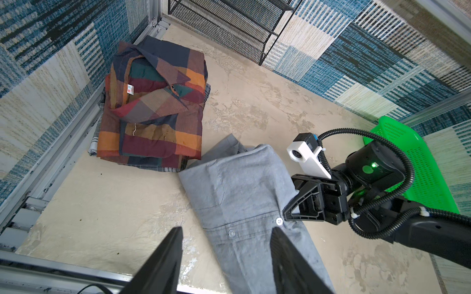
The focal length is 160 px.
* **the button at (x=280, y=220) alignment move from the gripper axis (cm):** right by 9.5 / down by 15.2
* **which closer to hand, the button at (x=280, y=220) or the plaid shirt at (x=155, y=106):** button
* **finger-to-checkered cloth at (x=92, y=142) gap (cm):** 35.7
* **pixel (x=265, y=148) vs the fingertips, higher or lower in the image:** higher
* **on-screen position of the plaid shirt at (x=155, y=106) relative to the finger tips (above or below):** above
